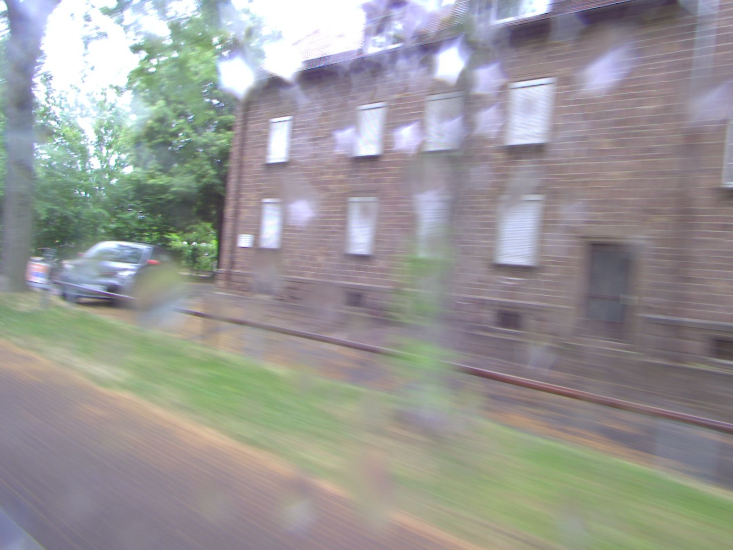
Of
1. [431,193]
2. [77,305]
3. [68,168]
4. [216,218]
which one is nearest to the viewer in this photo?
[77,305]

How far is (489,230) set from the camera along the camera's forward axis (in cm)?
1297

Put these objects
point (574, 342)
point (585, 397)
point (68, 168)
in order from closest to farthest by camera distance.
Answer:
point (585, 397)
point (574, 342)
point (68, 168)

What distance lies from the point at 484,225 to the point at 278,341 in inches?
290

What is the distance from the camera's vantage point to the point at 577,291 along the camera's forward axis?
38.0 feet

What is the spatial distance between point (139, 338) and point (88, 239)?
16.6 meters

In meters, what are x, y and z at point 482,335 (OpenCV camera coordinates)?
(3.27, 1.65, 12.58)

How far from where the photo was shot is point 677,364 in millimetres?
10076

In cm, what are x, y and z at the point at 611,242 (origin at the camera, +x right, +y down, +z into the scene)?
(620, -79, 1121)

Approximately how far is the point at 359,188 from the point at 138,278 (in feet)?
25.0

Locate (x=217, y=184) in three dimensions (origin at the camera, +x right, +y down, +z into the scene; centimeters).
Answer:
(-760, -443, 2357)

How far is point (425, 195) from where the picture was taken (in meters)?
14.2

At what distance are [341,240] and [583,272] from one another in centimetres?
801

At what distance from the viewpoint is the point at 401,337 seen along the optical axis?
1056cm

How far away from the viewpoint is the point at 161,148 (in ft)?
84.0

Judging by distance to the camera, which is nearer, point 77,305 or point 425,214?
point 77,305

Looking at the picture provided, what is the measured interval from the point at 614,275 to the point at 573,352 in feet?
7.44

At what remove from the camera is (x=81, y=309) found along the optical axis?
9535mm

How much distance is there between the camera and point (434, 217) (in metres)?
14.1

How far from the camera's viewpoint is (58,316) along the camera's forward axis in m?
8.01

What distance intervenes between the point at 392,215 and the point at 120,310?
8255 millimetres

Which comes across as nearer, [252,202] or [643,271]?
[643,271]

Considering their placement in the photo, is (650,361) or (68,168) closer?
(650,361)
